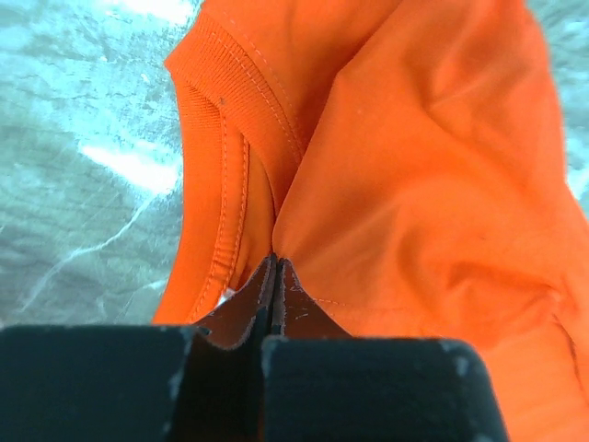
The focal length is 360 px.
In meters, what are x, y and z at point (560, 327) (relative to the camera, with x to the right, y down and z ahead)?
(0.165, 0.064, 0.220)

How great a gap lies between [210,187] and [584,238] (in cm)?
18.9

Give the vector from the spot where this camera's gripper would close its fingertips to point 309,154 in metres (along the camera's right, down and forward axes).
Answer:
(0.013, -0.047, 0.003)

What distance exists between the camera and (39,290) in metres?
0.163

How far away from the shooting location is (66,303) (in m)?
0.168

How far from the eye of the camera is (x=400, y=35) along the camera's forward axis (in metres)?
0.138

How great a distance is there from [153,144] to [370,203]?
0.096 meters

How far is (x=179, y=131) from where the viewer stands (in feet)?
0.473

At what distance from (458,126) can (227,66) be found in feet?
0.330

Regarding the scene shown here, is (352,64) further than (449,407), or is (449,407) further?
(352,64)

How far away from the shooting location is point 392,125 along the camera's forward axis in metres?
0.153

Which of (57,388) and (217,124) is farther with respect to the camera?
(217,124)

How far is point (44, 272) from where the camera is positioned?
0.160 m

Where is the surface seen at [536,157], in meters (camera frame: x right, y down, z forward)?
(0.109, -0.030, 0.160)

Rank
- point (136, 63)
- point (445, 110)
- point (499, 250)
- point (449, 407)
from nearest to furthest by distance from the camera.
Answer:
point (449, 407) → point (136, 63) → point (445, 110) → point (499, 250)

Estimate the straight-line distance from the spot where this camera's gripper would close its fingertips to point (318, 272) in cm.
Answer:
3.1

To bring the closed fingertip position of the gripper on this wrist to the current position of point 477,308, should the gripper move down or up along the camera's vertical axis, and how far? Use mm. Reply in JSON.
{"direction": "down", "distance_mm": 27}

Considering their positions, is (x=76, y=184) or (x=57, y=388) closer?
(x=57, y=388)

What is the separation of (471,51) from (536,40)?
2.6 centimetres

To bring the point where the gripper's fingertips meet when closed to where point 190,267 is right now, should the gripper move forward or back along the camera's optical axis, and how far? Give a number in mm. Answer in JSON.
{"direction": "forward", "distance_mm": 19}

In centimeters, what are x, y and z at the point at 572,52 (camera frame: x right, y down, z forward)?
(12.2, -7.5, 15.6)

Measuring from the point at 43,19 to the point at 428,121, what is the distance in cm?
14.9

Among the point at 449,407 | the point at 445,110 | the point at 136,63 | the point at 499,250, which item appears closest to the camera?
the point at 449,407

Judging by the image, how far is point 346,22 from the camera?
136 mm

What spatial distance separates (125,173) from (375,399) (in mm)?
144

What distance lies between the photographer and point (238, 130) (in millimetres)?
144

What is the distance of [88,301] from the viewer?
0.170 meters
